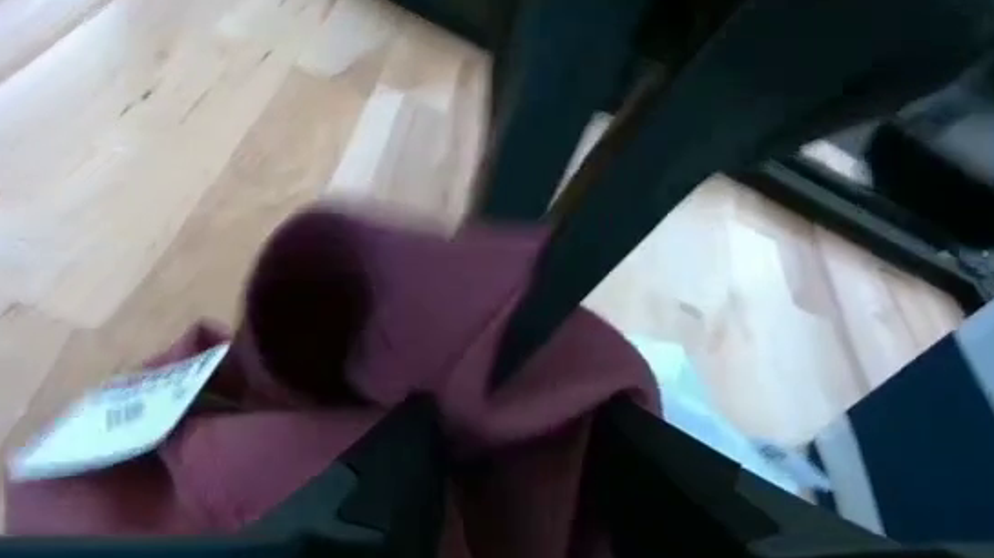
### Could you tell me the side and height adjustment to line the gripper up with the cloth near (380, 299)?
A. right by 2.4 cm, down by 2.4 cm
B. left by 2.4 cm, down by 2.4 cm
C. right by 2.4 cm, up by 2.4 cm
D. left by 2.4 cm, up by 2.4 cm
D.

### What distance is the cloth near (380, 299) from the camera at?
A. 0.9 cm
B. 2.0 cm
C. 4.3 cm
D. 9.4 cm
D.

